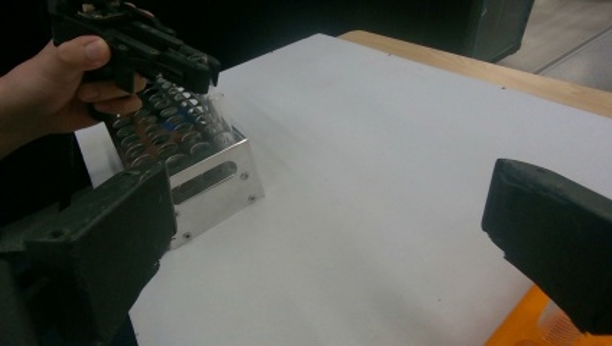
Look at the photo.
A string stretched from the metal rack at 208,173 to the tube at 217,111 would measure 5.6 cm.
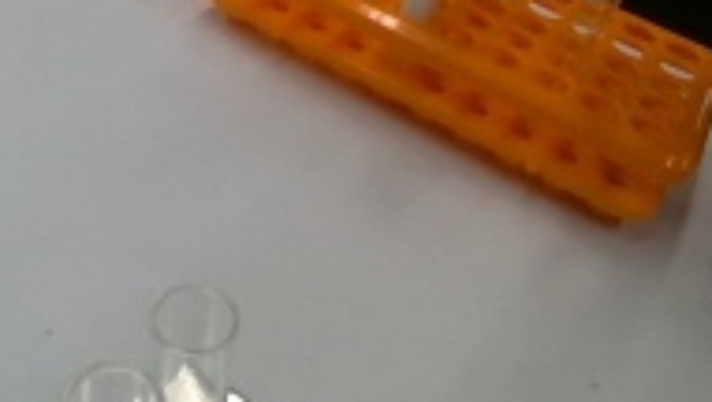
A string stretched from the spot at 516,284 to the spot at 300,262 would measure 8.8 cm.
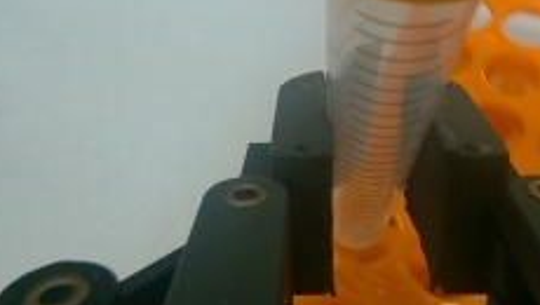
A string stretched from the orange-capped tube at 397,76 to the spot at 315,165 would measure 2.0 cm.
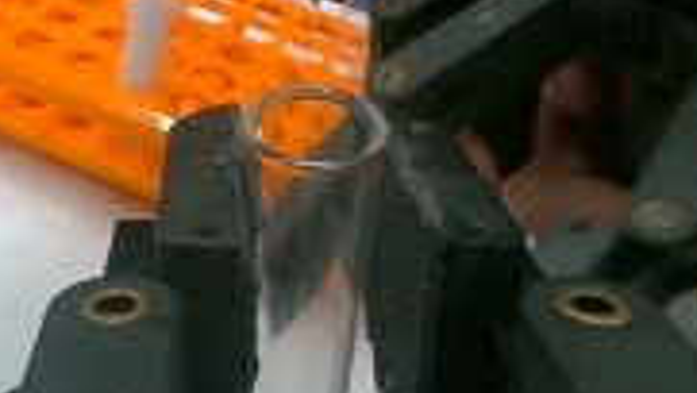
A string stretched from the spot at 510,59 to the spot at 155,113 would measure 15.5 cm.
